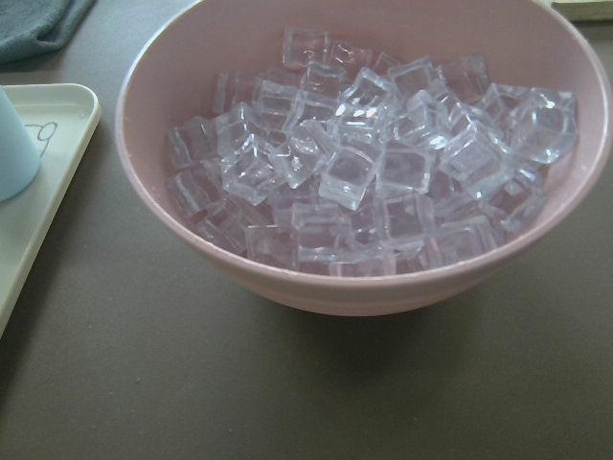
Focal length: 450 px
- How much deeper does the surface at x=536, y=267 sit in the image than the surface at x=244, y=204 in inches?
= 1.4
- Say the depth of the surface at x=527, y=282. Use inches.
= 9.2
- Depth-wise, which is further back, the surface at x=386, y=151 or the surface at x=70, y=34?
= surface at x=70, y=34
- Depth to the surface at x=47, y=312, please. Use inches.
= 9.6
